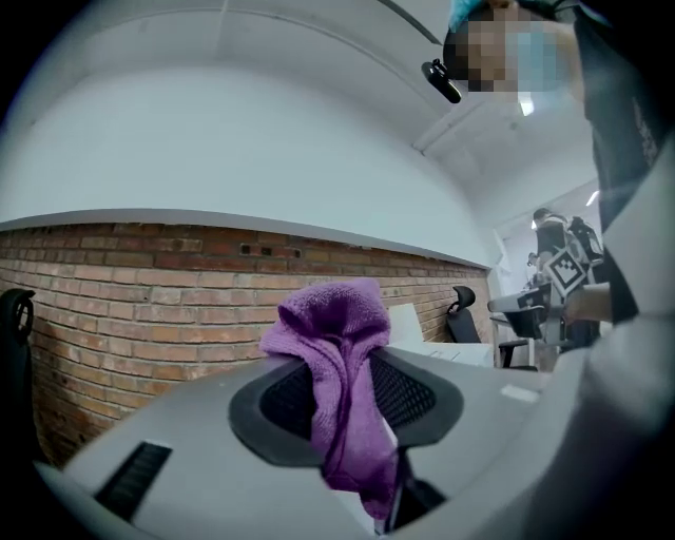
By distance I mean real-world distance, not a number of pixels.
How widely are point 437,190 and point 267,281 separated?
168.8 centimetres

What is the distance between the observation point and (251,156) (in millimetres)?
476

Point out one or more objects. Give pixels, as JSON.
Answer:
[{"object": "purple cloth", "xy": [341, 386]}]

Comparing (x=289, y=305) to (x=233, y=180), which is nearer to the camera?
(x=289, y=305)

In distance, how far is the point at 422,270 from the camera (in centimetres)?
105.0

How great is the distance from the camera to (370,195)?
0.746 m

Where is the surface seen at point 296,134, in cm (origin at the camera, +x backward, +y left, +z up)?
(-61.9, 20.7, 64.7)

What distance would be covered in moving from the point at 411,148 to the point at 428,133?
282 mm

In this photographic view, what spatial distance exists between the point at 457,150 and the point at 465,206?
0.847 meters

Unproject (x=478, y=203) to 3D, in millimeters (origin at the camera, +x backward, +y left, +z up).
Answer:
(-2183, -2448, 1168)

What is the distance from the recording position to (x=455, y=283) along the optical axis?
4.295ft

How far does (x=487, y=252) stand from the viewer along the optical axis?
78.90 inches

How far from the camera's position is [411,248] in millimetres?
849

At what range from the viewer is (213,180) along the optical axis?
1.277 feet

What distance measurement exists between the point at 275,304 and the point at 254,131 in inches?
28.71

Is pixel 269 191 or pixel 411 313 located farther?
pixel 411 313

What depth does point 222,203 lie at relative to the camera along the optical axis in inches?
15.44

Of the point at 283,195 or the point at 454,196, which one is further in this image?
the point at 454,196
